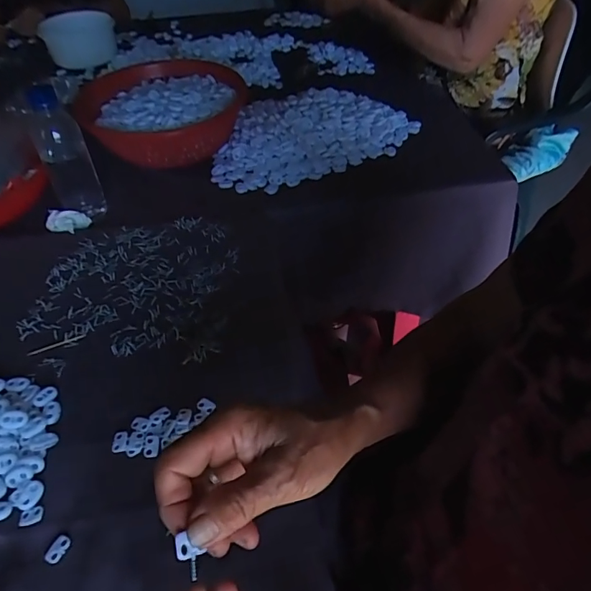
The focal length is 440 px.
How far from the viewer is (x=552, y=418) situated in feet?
0.72

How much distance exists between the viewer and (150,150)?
636 mm

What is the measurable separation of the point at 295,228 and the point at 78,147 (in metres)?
0.31

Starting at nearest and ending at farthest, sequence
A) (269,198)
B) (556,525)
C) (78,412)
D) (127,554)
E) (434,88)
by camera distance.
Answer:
(556,525) < (127,554) < (78,412) < (269,198) < (434,88)

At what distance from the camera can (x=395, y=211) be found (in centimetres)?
66.4

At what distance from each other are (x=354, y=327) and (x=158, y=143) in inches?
19.53

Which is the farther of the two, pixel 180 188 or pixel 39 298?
pixel 180 188

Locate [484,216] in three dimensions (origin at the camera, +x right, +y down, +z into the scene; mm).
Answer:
(298, -125, 699)

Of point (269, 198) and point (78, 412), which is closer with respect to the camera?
point (78, 412)

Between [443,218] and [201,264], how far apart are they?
37.8 cm

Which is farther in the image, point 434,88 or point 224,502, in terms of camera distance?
point 434,88

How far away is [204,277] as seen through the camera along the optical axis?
0.53 m

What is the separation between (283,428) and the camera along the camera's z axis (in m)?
0.24

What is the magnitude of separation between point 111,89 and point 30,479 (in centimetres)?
61.2

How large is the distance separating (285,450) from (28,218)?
537 millimetres

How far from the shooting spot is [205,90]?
0.72 metres

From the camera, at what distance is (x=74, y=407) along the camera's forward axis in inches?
16.58

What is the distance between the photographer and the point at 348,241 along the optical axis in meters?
0.66

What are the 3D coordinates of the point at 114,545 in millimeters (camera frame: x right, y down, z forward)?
(-138, 190, 339)

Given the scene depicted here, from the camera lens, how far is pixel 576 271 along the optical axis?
9.88 inches

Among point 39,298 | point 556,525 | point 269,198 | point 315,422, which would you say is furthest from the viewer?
point 269,198

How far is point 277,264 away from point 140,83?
39.2 centimetres

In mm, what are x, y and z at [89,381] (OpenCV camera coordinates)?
(-204, 85, 441)
